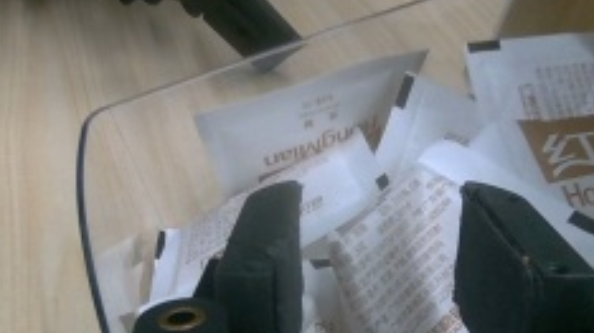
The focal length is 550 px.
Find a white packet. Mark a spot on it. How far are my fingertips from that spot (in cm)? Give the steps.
Where the fingertips would meet: at (372, 220), depth ≈ 11.2 cm
White packet: at (275, 130), depth ≈ 15.7 cm
Forward = object depth − fingertip depth = 15.7 − 11.2 = 4.5 cm
Right of the fingertips ≈ -2.4 cm
Down from the fingertips ≈ -2.3 cm
Distance = √(forward² + right² + down²) = √(4.5² + (-2.4)² + (-2.3)²) = 5.6 cm
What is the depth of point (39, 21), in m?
0.249
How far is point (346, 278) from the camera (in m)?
0.114
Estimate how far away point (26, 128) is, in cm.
20.7
